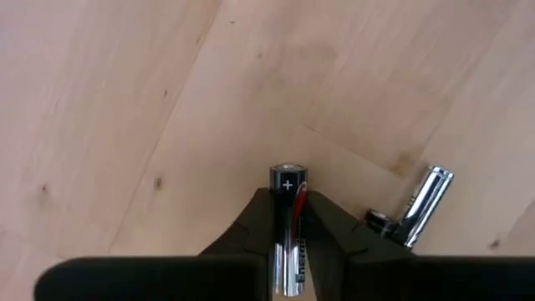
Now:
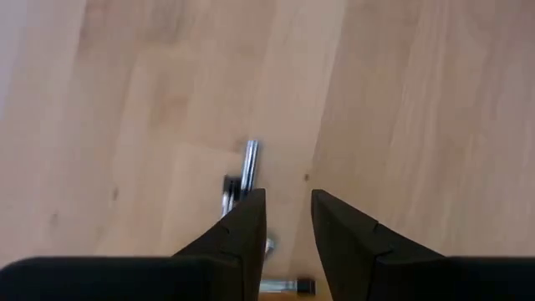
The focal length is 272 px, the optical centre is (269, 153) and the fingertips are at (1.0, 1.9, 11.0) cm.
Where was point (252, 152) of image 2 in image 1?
[435, 187]
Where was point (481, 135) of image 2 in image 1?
out of view
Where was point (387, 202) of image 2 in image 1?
out of view
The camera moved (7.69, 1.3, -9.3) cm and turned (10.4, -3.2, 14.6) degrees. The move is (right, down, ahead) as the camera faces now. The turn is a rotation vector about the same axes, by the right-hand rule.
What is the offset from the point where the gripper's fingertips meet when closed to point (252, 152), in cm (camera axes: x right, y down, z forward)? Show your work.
Same point in image 1: (435, 187)
Lens distortion: small
Without the rotation = (435, 187) rotated by (-10.4, 3.2, -14.6) degrees = (471, 192)
Parallax in x = 471 - 252 = 219 px
Pixels from centre = 471 - 269 = 202 px
Depth = (focal length * move right - pixels from centre * move ahead) / parallax = (272 * 7.69 - 202 * (-9.3)) / 219 = (2091.68 - (-1878.6)) / 219 = 3970.28 / 219 = 18.1 cm
Right of the camera = (x - centre x) * depth / focal length = (252 - 269) * 18.1 / 272 = -1.1 cm
Down from the camera = (y - centre y) * depth / focal length = (152 - 153) * 18.1 / 272 = -0.1 cm
Offset = (right, down, depth) - fingertips = (-1.1, -0.1, 18.1) - (1.0, 1.9, 11.0) = (-2.1, -2.0, 7.1) cm
Between the fingers? no
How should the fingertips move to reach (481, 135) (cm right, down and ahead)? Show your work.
Same point in image 1: out of view, so can't triangulate
Depth ~ 17.5 cm
Right of the camera ~ 13.8 cm
Down from the camera ~ -1.2 cm
Offset = (right, down, depth) - fingertips = (13.8, -1.2, 17.5) - (1.0, 1.9, 11.0) = (12.8, -3.1, 6.5) cm
Between the fingers? no
